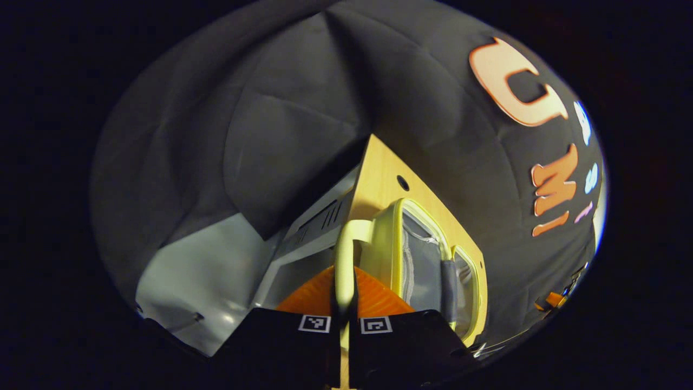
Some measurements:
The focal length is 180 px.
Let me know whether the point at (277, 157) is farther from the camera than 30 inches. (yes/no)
No
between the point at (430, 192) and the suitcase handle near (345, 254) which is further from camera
The point at (430, 192)
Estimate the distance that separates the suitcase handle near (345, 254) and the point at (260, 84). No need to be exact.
Around 17 inches
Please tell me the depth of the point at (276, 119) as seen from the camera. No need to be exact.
Around 15 inches
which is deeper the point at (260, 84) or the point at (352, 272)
The point at (260, 84)
